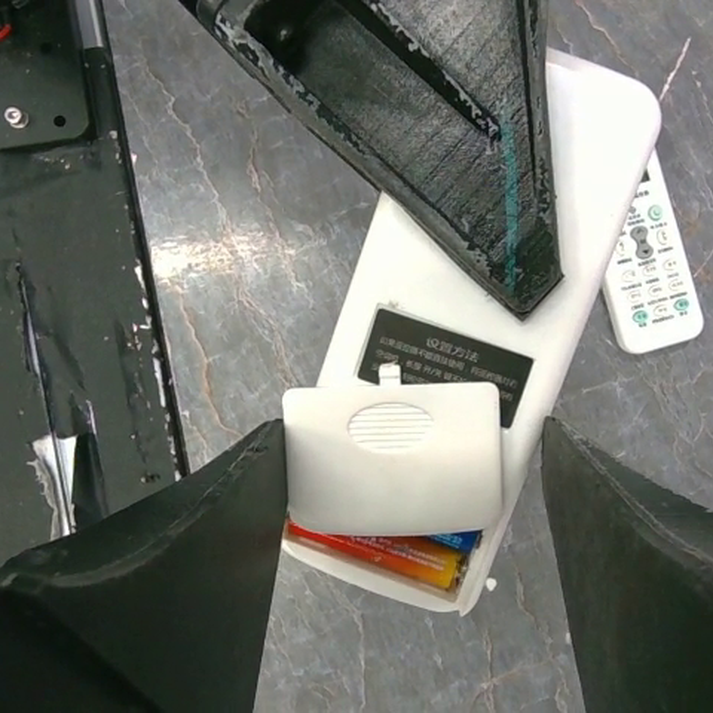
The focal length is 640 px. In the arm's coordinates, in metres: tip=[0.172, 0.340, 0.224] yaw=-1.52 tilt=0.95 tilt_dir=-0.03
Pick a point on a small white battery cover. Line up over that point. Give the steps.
Small white battery cover: pixel (391, 444)
Going straight down, the gripper lands at: (415, 432)
Error right in the image ≈ -0.006 m
Error up in the image ≈ -0.003 m
Image right, in the arm's axes = (cos(yaw), sin(yaw)) = (cos(-1.52), sin(-1.52)) = (0.051, -0.999)
Image up, in the arm's axes = (-sin(yaw), cos(yaw)) = (0.999, 0.051)
Move = error right × image right + error up × image up = -0.006 × (0.051, -0.999) + (-0.003) × (0.999, 0.051) = (-0.003, 0.006) m
Target = tip + move = (0.172, 0.340) + (-0.003, 0.006) = (0.169, 0.346) m
Length of the move = √((-0.003)² + 0.006²) = 0.007 m
Already lined up (within 0.02 m)? 0.007 < 0.02, so yes
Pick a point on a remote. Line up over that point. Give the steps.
Remote: pixel (649, 288)
Going straight down, the gripper lands at: (415, 432)
Error right in the image ≈ 0.151 m
Error up in the image ≈ 0.066 m
Image right, in the arm's axes = (cos(yaw), sin(yaw)) = (cos(-1.52), sin(-1.52)) = (0.051, -0.999)
Image up, in the arm's axes = (-sin(yaw), cos(yaw)) = (0.999, 0.051)
Move = error right × image right + error up × image up = 0.151 × (0.051, -0.999) + 0.066 × (0.999, 0.051) = (0.074, -0.147) m
Target = tip + move = (0.172, 0.340) + (0.074, -0.147) = (0.246, 0.193) m
Length of the move = √(0.074² + (-0.147)²) = 0.165 m
Already lined up (within 0.02 m)? 0.165 ≥ 0.02, so no
